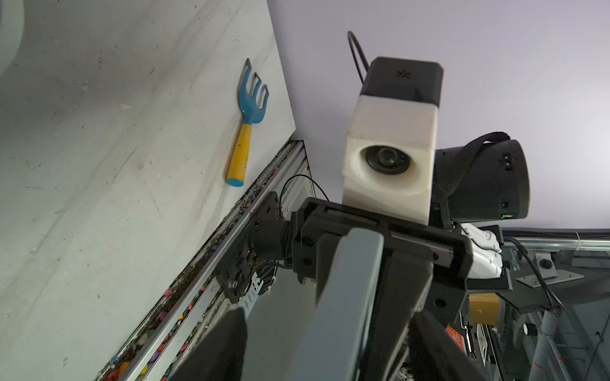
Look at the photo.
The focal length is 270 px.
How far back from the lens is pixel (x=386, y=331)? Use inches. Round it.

Around 5 inches.

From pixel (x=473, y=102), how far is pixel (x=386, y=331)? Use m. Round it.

Around 0.57 metres.

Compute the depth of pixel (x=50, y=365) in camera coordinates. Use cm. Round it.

Around 23 centimetres.

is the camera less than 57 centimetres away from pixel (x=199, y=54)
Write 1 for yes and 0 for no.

1

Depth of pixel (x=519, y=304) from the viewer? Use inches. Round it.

Around 21 inches.

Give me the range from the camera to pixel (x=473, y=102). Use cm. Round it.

Around 53 centimetres.

